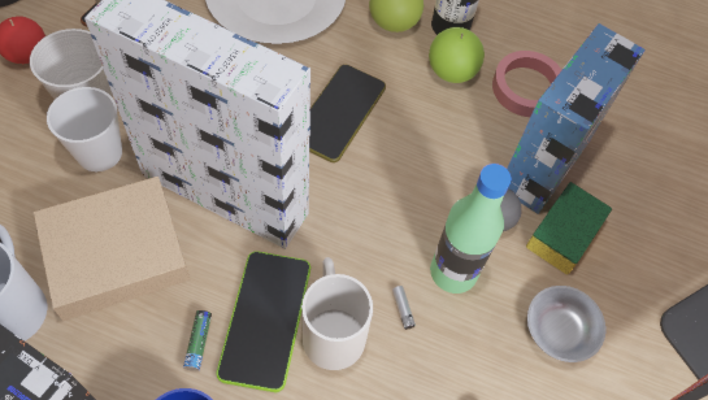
Relative to the camera, the cup at (68, 62) sits at a depth of 98.3 centimeters.
The scene depth at the spot at (507, 255) is 93.6 centimeters.
The Euclidean distance from the spot at (599, 220) to the phone at (342, 111) measures 36.5 centimeters.
In camera coordinates, the phone at (342, 111) has a depth of 101.5 centimeters.
